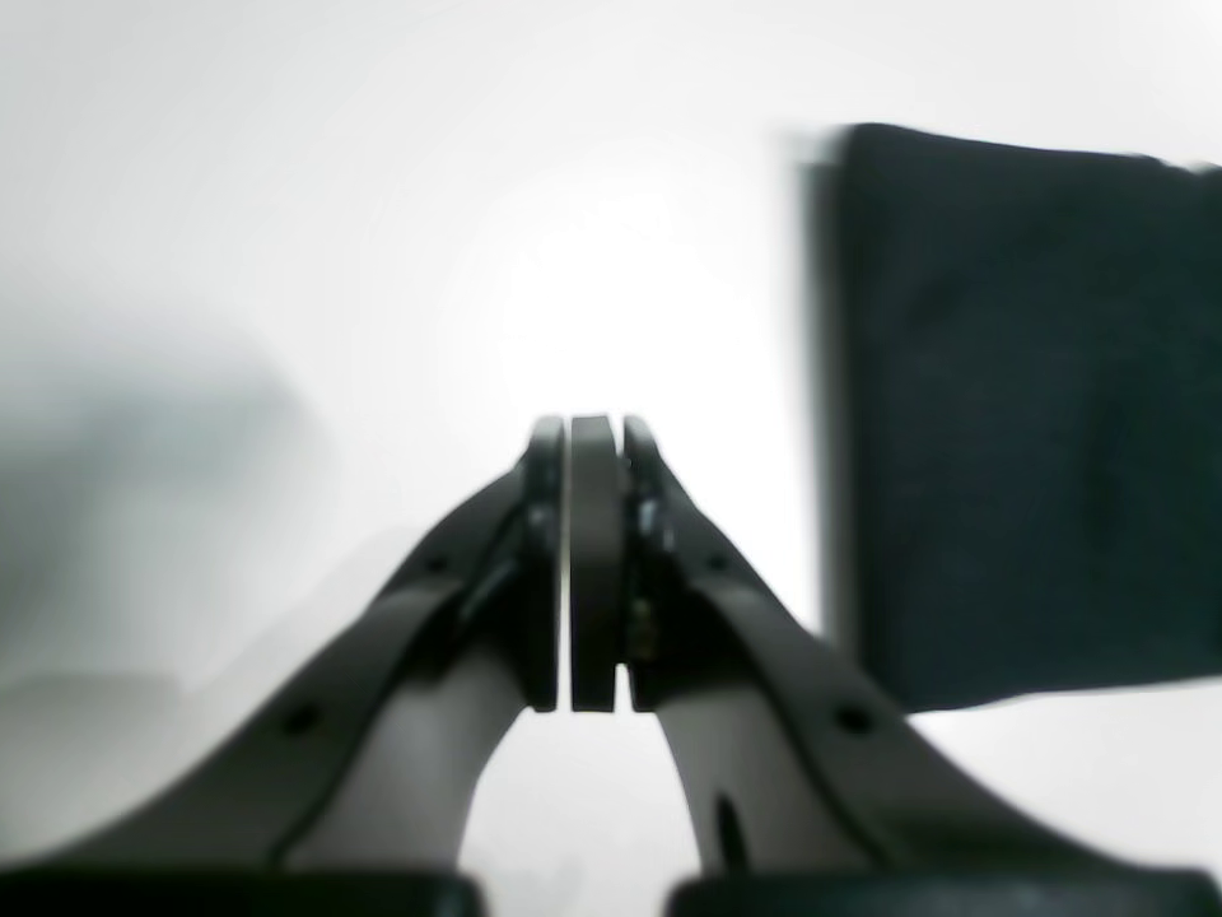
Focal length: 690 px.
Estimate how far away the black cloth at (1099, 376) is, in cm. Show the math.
Actual size ≈ 18.5 cm
Edge pixels: (1099, 154), (1099, 687)
Apparent size = 687 - 154 = 533 px
Depth = focal length * actual size / apparent size = 690 * 18.5 / 533 = 23.9 cm
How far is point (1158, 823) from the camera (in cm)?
24.7
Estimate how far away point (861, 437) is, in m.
0.221
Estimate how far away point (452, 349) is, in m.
0.193
